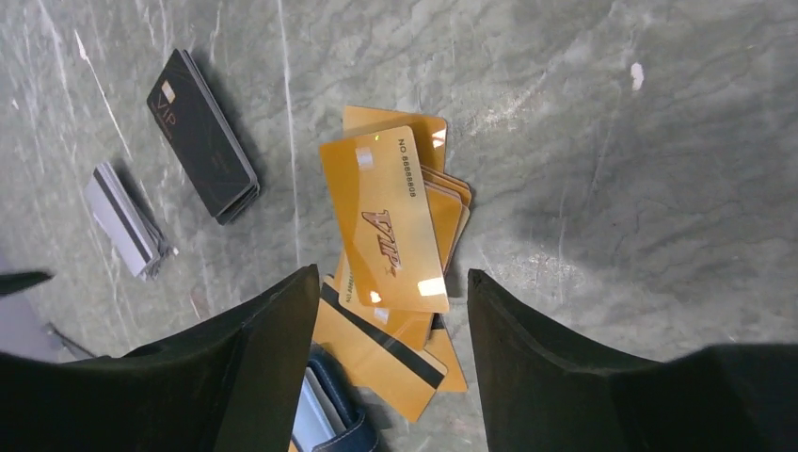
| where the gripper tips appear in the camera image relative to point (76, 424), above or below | above |
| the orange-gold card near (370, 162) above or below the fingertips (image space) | above |
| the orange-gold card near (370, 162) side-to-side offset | 0.4 in left |
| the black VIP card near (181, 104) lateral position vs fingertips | 5.0 in left |
